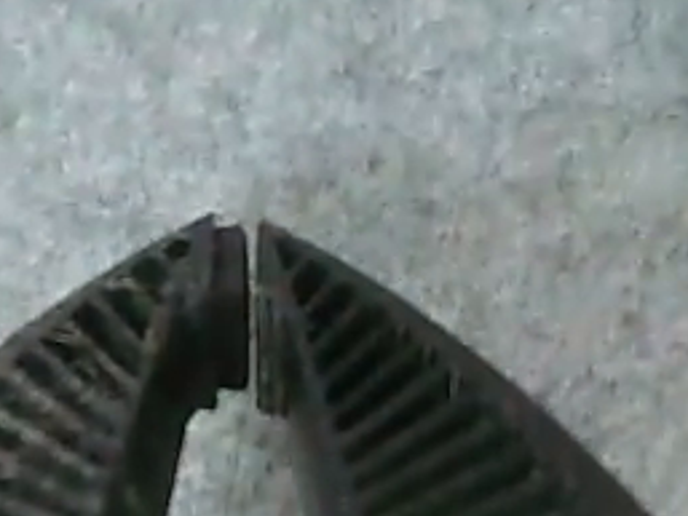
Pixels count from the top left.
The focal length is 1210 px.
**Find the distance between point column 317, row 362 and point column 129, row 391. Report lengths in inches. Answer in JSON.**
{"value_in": 0.7}

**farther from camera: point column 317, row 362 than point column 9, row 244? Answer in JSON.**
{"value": false}

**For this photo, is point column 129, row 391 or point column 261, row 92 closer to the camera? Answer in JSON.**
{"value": "point column 129, row 391"}

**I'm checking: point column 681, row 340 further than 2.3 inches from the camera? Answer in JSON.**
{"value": true}

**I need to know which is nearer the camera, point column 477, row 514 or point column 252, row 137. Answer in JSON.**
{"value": "point column 477, row 514"}

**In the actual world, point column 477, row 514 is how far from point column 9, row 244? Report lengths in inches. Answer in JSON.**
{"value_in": 2.5}

